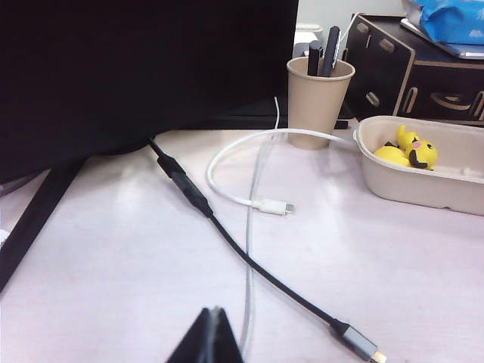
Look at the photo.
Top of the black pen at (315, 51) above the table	121mm
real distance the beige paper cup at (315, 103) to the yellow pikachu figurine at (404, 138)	99mm
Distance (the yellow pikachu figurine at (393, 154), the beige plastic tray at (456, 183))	60mm
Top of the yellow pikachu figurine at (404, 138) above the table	46mm
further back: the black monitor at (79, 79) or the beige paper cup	The beige paper cup
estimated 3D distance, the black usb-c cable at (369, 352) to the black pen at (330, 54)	308mm
